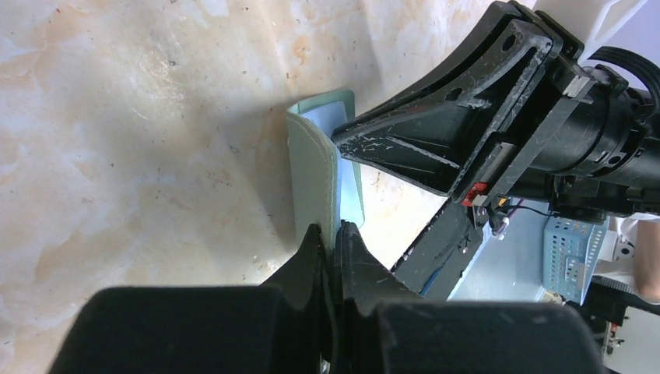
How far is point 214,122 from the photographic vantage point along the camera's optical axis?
0.551 ft

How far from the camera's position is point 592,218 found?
0.367 m

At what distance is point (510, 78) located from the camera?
0.163 m

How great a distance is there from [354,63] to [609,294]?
5.672 m

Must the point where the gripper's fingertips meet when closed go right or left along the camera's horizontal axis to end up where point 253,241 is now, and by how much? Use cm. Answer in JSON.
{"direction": "left", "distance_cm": 4.8}

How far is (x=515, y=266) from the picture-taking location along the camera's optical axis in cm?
61.2

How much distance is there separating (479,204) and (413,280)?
0.163m

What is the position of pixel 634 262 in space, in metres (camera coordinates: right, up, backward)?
(0.981, -0.249, -1.090)

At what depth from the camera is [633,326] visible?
13.810 feet

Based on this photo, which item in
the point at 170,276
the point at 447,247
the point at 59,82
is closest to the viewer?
the point at 59,82

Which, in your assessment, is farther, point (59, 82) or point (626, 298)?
point (626, 298)

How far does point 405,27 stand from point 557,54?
139 millimetres

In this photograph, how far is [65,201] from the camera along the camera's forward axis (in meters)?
0.130

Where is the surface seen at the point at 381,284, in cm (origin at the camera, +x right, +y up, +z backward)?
(1.2, -2.5, -8.6)

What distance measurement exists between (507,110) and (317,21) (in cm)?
12.1

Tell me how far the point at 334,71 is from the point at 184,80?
0.099 m

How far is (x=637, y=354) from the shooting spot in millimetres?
4091

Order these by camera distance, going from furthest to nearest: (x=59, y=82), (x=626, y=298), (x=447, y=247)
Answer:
(x=626, y=298)
(x=447, y=247)
(x=59, y=82)

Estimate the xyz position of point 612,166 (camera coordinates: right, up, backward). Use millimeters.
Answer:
(159, 12, -191)

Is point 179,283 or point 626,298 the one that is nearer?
point 179,283

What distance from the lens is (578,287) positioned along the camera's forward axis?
729 millimetres

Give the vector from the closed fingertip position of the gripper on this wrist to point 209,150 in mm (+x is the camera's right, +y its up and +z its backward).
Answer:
(-63, 38, -20)

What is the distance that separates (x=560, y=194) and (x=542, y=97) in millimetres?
281

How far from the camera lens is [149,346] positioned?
0.031 metres

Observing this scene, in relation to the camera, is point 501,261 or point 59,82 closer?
point 59,82

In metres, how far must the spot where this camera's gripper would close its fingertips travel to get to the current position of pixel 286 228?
0.073

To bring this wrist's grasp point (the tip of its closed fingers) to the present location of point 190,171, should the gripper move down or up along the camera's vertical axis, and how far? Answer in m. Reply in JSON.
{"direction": "up", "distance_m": 0.027}
